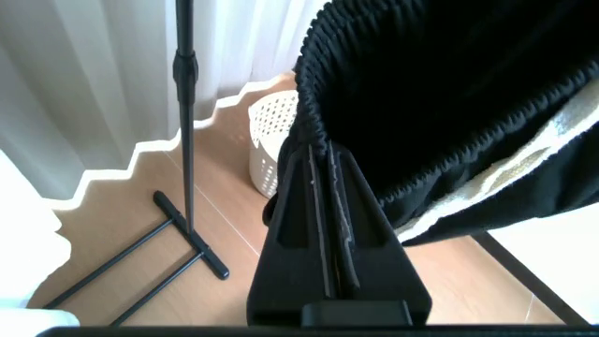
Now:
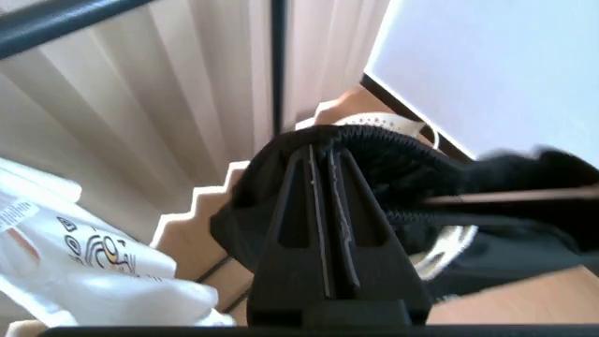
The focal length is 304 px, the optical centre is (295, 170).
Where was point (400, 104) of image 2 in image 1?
hidden
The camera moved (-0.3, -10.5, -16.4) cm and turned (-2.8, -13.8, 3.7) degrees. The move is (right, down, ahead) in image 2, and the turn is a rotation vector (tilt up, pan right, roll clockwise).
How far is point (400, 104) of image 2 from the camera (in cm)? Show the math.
In image 1: hidden, so can't triangulate
Depth by eye ≈ 170.3 cm
